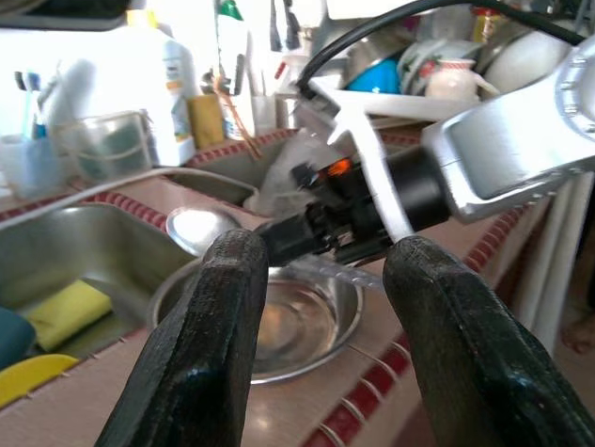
(1) Estimate the camera's range to the spot at column 356, row 222. Answer in a sentence.
Solution: In this image, the depth of the spot at column 356, row 222 is roughly 20.0 cm.
(2) Along the viewing direction, how far away is the spot at column 394, row 236? Answer in a sentence.
Solution: The camera sees the spot at column 394, row 236 at a depth of 19.1 cm.
(3) What is the distance between the spot at column 458, row 91 and the spot at column 329, row 103, measured point to point? Reply in plain English.
Solution: Straight-line distance, the spot at column 458, row 91 to the spot at column 329, row 103: 56.6 cm.
(4) Is the spot at column 458, row 91 or the spot at column 386, row 212 the nearer one? Answer in a sentence.
Solution: Comparing the spot at column 458, row 91 with the spot at column 386, row 212, the nearer to the camera is the spot at column 386, row 212.
(5) Which one is closer to the lens, the spot at column 329, row 103 or the spot at column 188, row 128, in this image? Answer in a sentence.
Solution: Out of the spot at column 329, row 103 and the spot at column 188, row 128, closest to the camera is the spot at column 329, row 103.
(6) please estimate depth for the spot at column 72, row 87
Answer in a sentence.
Solution: The distance between the lens and the spot at column 72, row 87 is 55.4 cm.
(7) how far between the spot at column 188, row 128 and the spot at column 386, row 212
Answer in a sentence.
Solution: As the crow flies, the spot at column 188, row 128 to the spot at column 386, row 212 is 52.1 cm.
